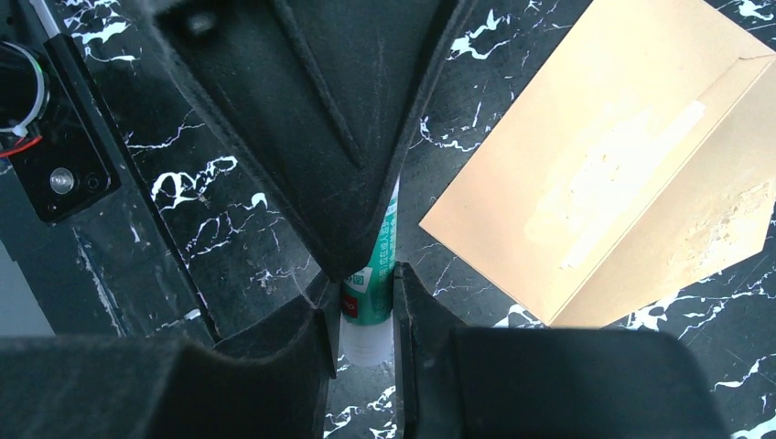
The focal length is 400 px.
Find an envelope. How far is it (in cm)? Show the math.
Position in the image: (605, 203)
Opposite edges: (531, 312), (747, 34)
Size in the image = sqrt((747 - 531)^2 + (312 - 34)^2) = 352 px
True size: about 21.8 cm
Depth = focal length * true size / size in the image = 400 * 21.8 / 352 = 24.8 cm
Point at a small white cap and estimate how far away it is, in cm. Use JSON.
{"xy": [364, 340], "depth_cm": 14.4}
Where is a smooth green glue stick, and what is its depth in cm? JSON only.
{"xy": [367, 285], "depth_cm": 13.1}
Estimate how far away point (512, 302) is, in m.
0.27
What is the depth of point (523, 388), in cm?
3.1
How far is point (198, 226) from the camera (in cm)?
29.4
